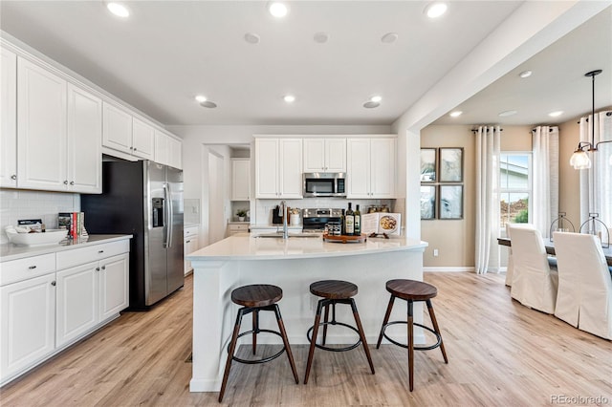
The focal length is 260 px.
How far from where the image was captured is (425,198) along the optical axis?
473 cm

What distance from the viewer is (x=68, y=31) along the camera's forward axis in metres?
2.10

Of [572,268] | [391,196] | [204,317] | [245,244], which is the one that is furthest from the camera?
[391,196]

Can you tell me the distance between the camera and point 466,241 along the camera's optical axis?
474 centimetres

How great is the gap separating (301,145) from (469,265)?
12.0 feet

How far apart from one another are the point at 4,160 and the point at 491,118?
5901 millimetres

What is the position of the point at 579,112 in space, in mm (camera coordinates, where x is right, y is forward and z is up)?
(4188, 4035, 1401)

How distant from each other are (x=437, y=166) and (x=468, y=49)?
2.65m

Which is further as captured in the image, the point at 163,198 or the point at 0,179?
the point at 163,198

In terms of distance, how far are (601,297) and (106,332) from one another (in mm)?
4644

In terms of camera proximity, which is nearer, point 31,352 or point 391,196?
point 31,352

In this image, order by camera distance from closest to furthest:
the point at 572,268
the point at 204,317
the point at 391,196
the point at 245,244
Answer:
the point at 204,317 → the point at 245,244 → the point at 572,268 → the point at 391,196

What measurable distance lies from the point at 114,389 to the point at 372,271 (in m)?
2.05

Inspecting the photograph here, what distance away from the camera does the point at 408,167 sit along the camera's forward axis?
396 cm

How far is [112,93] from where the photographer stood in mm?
3303

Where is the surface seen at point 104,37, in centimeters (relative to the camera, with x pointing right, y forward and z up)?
(-166, 217, 137)

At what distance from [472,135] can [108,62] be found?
5.36 m

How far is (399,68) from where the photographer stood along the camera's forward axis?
268 centimetres

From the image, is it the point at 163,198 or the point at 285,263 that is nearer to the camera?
the point at 285,263

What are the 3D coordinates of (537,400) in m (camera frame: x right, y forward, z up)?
(1.45, 1.64, -1.23)

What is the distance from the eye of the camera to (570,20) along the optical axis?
1.57 meters

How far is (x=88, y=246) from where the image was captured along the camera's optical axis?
237cm

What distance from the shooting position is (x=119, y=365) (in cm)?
201
